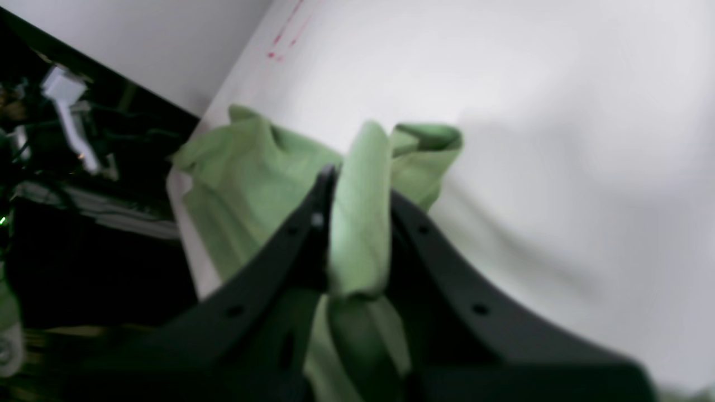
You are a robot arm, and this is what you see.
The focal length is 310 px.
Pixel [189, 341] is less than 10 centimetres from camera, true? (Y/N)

Y

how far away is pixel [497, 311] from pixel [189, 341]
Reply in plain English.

In the real scene, pixel [189, 341] and pixel [497, 311] are separated by 54 millimetres, point to point.

